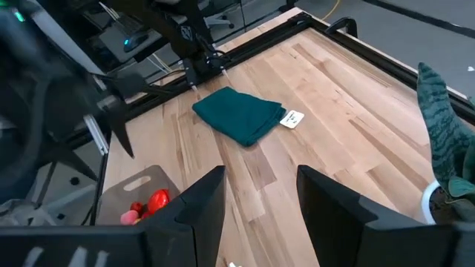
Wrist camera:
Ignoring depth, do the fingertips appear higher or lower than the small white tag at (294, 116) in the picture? lower
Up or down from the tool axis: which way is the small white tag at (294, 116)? down
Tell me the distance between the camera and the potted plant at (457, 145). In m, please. 0.234 m
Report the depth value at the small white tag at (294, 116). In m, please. 0.537 m
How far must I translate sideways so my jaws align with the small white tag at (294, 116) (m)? 0.104 m right
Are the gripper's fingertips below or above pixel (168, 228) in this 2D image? above
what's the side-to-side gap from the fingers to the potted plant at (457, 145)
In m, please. 0.200 m right
